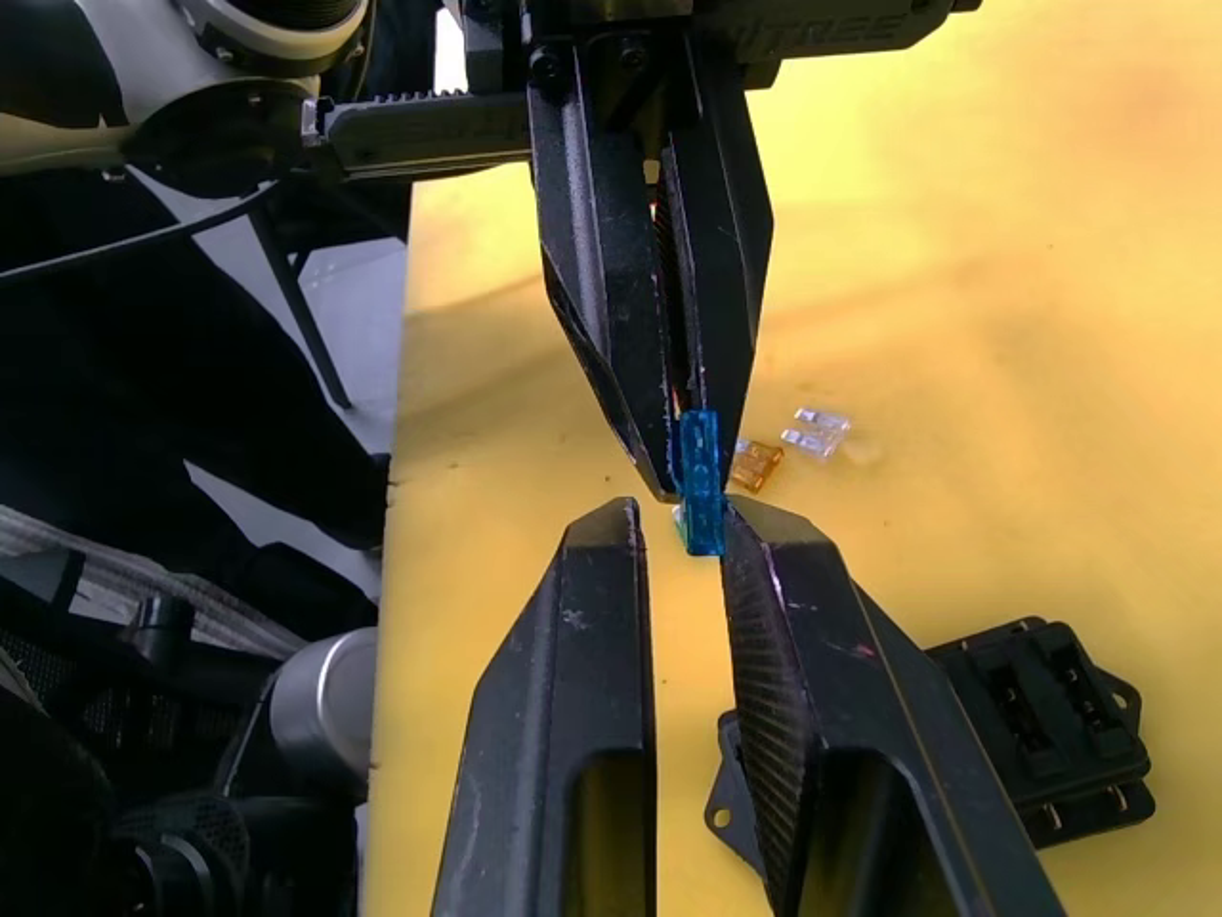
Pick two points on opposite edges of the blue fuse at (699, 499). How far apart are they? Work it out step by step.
Actual size: about 1.9 cm
Edge pixels: (697, 409), (701, 556)
Size in pixels = sqrt((701 - 697)^2 + (556 - 409)^2) = 147 px
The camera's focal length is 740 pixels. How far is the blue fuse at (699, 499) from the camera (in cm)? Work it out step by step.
Depth = focal length * actual size / size in pixels = 740 * 1.9 / 147 = 9.6 cm
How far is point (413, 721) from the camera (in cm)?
24.1
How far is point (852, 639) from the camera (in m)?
0.07
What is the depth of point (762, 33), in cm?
11.5
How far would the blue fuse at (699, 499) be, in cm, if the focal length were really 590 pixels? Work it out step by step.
Depth = focal length * actual size / size in pixels = 590 * 1.9 / 147 = 7.6 cm
